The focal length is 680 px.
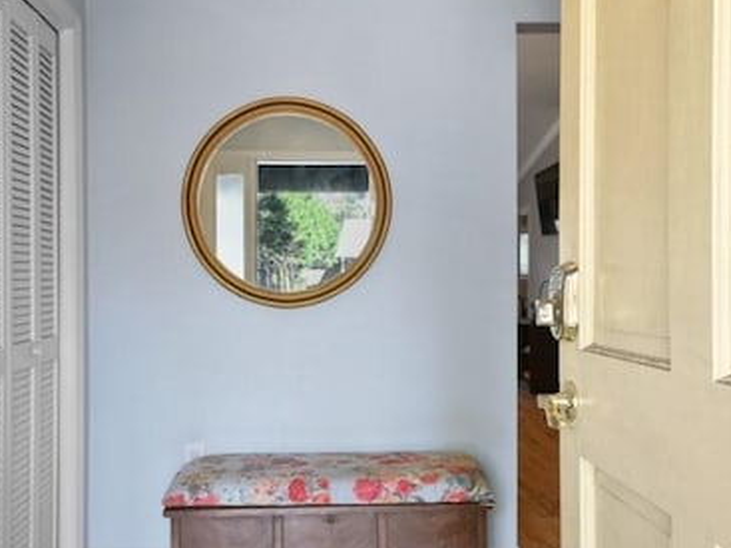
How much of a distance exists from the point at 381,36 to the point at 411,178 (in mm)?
563

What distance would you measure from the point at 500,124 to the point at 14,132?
5.71 feet

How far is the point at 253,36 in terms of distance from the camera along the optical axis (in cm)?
262

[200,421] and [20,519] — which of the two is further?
[200,421]

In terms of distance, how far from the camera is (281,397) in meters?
2.63

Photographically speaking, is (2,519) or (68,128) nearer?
(2,519)

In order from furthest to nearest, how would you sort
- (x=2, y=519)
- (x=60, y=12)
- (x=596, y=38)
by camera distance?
(x=60, y=12) > (x=2, y=519) > (x=596, y=38)

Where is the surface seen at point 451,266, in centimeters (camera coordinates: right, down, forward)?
(33, -3, 268)

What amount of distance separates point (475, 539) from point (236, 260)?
4.36ft

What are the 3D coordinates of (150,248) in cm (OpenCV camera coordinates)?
(-84, -10, 259)

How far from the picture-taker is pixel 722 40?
64 centimetres

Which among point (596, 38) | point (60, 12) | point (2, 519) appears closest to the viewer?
point (596, 38)

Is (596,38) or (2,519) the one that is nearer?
(596,38)

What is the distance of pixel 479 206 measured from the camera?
2688mm

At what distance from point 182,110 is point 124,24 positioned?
395 millimetres

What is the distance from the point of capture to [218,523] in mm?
2242

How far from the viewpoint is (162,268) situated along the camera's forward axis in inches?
102

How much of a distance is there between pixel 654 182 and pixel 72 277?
215 cm

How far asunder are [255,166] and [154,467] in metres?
1.23

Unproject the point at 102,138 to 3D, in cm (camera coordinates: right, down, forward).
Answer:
(-101, -52, 257)

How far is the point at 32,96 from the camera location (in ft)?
7.14

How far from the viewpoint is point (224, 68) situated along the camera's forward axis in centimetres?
261

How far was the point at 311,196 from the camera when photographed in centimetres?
265
